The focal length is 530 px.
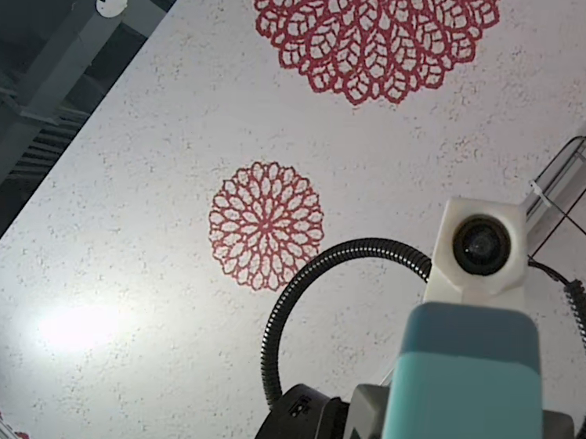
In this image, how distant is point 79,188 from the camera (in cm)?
87.7

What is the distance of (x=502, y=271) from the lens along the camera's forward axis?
16.8 cm

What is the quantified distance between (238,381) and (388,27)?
514 mm

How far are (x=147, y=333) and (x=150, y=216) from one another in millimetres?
159

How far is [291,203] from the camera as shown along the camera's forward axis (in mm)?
772

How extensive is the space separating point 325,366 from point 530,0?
55.2 cm

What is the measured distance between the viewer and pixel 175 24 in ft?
2.720

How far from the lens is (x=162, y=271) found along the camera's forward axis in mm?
834

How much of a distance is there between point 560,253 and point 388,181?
0.254m

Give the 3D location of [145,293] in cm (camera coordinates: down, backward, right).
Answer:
(10.0, -84.2, -19.9)

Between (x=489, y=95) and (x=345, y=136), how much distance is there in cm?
20.7

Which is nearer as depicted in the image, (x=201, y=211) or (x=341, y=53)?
(x=341, y=53)

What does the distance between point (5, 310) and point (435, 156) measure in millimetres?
677

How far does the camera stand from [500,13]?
672 mm

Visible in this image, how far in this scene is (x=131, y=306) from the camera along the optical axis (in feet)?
2.788

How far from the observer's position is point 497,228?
175 mm

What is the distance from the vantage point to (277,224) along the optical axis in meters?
0.778

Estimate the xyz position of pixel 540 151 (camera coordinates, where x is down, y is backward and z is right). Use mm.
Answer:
(-87, -652, 333)

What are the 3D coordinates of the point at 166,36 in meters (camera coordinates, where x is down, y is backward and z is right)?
(-0.248, -0.833, -0.169)
